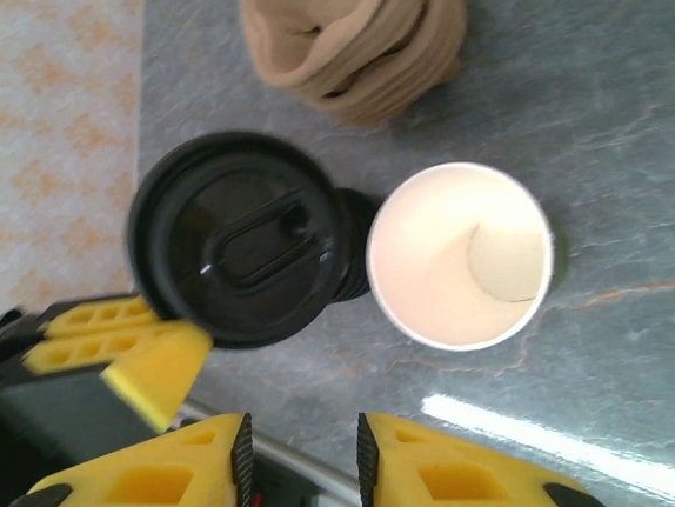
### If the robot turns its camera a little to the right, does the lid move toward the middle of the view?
No.

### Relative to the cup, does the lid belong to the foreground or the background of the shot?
The foreground.

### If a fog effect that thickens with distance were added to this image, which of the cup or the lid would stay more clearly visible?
The lid.

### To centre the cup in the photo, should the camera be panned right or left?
Right.

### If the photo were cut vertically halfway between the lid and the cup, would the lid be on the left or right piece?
Left.

